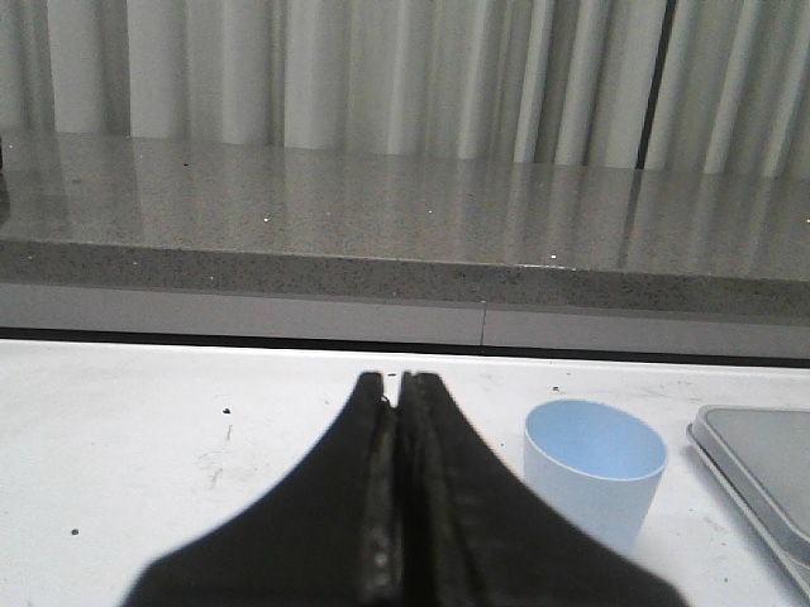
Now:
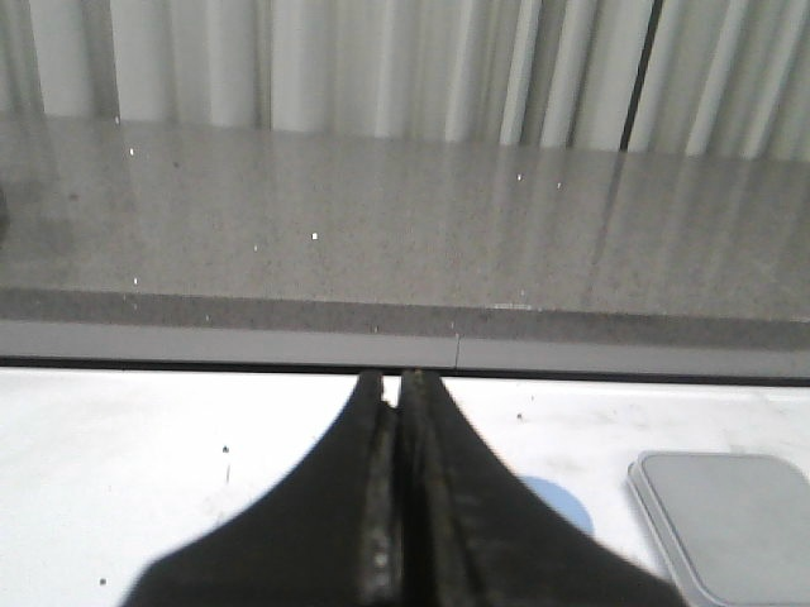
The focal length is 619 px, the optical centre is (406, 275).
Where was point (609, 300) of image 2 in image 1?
[648, 265]
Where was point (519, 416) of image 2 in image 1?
[555, 389]
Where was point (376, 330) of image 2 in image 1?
[395, 295]
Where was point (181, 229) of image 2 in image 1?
[188, 205]
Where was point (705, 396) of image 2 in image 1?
[760, 373]
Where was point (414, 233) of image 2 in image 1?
[432, 215]
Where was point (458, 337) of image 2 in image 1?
[484, 303]
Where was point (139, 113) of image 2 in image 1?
[150, 132]
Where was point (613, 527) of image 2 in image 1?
[677, 489]
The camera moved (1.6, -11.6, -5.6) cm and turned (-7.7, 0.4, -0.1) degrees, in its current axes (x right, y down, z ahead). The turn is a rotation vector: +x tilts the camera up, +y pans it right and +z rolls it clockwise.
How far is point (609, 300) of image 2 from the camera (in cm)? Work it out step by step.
Same point in image 1: (648, 265)
Lens distortion: small
Without the rotation = (648, 265) rotated by (7.7, -0.4, 0.1) degrees = (646, 182)
Parallax in y = 182 − 300 = -118 px
Pixels from centre = 182 − 275 = -93 px
Depth = (focal length × move down − pixels from centre × move ahead) ÷ parallax = (619 × (-11.6) − (-93) × (-5.6)) ÷ (-118) = (-7180.4 − 520.8) ÷ (-118) = -7701.2 ÷ (-118) = 65.3 cm
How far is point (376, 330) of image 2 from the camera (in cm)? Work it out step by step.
Same point in image 1: (395, 295)
Lens distortion: small
Without the rotation = (395, 295) rotated by (7.7, -0.4, 0.1) degrees = (391, 212)
Parallax in y = 212 − 330 = -118 px
Pixels from centre = 212 − 275 = -63 px
Depth = (focal length × move down − pixels from centre × move ahead) ÷ parallax = (619 × (-11.6) − (-63) × (-5.6)) ÷ (-118) = (-7180.4 − 352.8) ÷ (-118) = -7533.2 ÷ (-118) = 63.8 cm
